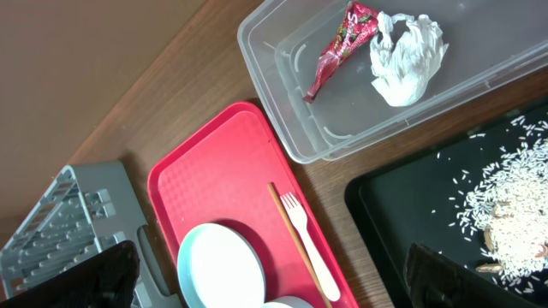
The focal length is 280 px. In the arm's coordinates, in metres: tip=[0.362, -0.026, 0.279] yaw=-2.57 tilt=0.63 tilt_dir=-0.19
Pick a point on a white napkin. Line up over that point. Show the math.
White napkin: at (404, 68)
Spot straight below the gripper: (379, 180)
Error right in the image ≈ 0.029 m
Error up in the image ≈ 0.126 m
Image right, in the arm's axes = (cos(yaw), sin(yaw)) = (cos(-2.57), sin(-2.57)) = (-0.841, -0.541)
Image up, in the arm's axes = (-sin(yaw), cos(yaw)) = (0.541, -0.841)
Move = error right · image right + error up · image up = 0.029 · (-0.841, -0.541) + 0.126 · (0.541, -0.841) = (0.044, -0.122) m
New position = tip + move = (0.362, -0.026) + (0.044, -0.122) = (0.406, -0.148) m
Length of the move = √(0.044² + (-0.122)²) = 0.130 m
Already lined up (within 0.02 m)? 0.130 ≥ 0.02, so no
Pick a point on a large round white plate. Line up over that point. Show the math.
Large round white plate: at (219, 268)
Spot straight below the gripper: (379, 180)
Error right in the image ≈ -0.257 m
Error up in the image ≈ -0.167 m
Image right, in the arm's axes = (cos(yaw), sin(yaw)) = (cos(-2.57), sin(-2.57)) = (-0.841, -0.541)
Image up, in the arm's axes = (-sin(yaw), cos(yaw)) = (0.541, -0.841)
Move = error right · image right + error up · image up = -0.257 · (-0.841, -0.541) + (-0.167) · (0.541, -0.841) = (0.126, 0.279) m
New position = tip + move = (0.362, -0.026) + (0.126, 0.279) = (0.488, 0.253) m
Length of the move = √(0.126² + 0.279²) = 0.306 m
Already lined up (within 0.02 m)? 0.306 ≥ 0.02, so no
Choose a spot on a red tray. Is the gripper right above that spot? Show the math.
Red tray: at (210, 179)
Spot straight below the gripper: (379, 180)
Error right in the image ≈ -0.280 m
Error up in the image ≈ -0.015 m
Image right, in the arm's axes = (cos(yaw), sin(yaw)) = (cos(-2.57), sin(-2.57)) = (-0.841, -0.541)
Image up, in the arm's axes = (-sin(yaw), cos(yaw)) = (0.541, -0.841)
Move = error right · image right + error up · image up = -0.280 · (-0.841, -0.541) + (-0.015) · (0.541, -0.841) = (0.227, 0.164) m
New position = tip + move = (0.362, -0.026) + (0.227, 0.164) = (0.589, 0.138) m
Length of the move = √(0.227² + 0.164²) = 0.280 m
Lined up (within 0.02 m)? 0.280 ≥ 0.02, so no
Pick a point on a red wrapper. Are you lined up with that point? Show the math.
Red wrapper: at (358, 26)
Spot straight below the gripper: (379, 180)
Error right in the image ≈ -0.024 m
Error up in the image ≈ 0.190 m
Image right, in the arm's axes = (cos(yaw), sin(yaw)) = (cos(-2.57), sin(-2.57)) = (-0.841, -0.541)
Image up, in the arm's axes = (-sin(yaw), cos(yaw)) = (0.541, -0.841)
Move = error right · image right + error up · image up = -0.024 · (-0.841, -0.541) + 0.190 · (0.541, -0.841) = (0.123, -0.147) m
New position = tip + move = (0.362, -0.026) + (0.123, -0.147) = (0.485, -0.173) m
Length of the move = √(0.123² + (-0.147)²) = 0.192 m
Lined up (within 0.02 m)? 0.192 ≥ 0.02, so no
